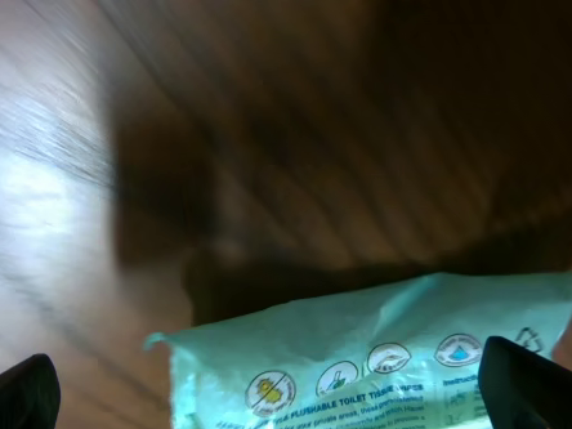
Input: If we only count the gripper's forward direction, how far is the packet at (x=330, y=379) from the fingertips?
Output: 0.014 m
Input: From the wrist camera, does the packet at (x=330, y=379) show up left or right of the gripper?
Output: right
